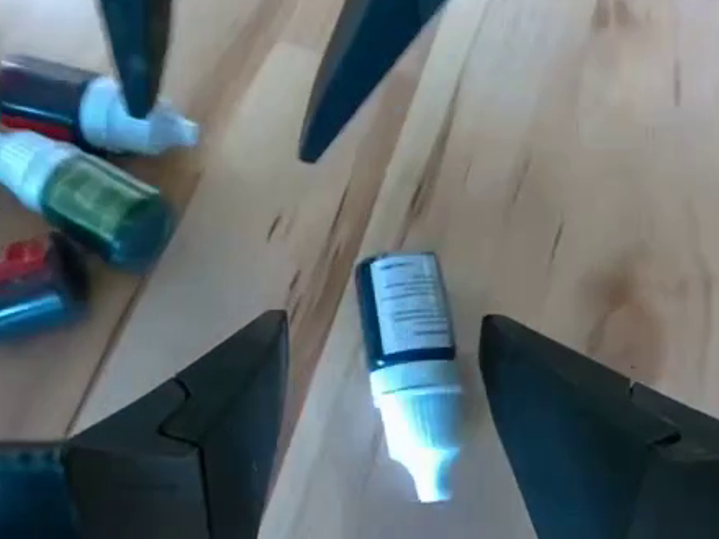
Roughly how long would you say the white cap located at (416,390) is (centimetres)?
2.7 cm
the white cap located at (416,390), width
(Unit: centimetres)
1.5 cm
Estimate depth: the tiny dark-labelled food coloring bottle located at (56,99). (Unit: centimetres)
12.7 cm
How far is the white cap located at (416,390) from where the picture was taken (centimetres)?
10.2 cm
